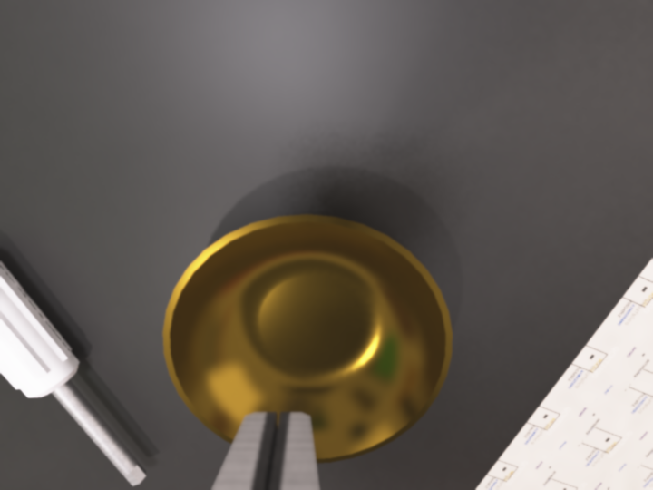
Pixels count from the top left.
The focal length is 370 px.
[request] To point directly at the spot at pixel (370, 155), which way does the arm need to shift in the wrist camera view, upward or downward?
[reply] up
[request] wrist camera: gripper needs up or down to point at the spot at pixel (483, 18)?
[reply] up
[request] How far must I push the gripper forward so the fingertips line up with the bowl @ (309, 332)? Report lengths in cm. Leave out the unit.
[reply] 10.2
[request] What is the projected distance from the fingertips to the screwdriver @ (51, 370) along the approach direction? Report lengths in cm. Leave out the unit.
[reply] 8.4
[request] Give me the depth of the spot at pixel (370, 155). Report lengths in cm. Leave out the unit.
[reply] 17.1
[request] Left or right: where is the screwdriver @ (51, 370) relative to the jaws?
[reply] left
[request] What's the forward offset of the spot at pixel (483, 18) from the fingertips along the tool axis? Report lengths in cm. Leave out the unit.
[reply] 11.0
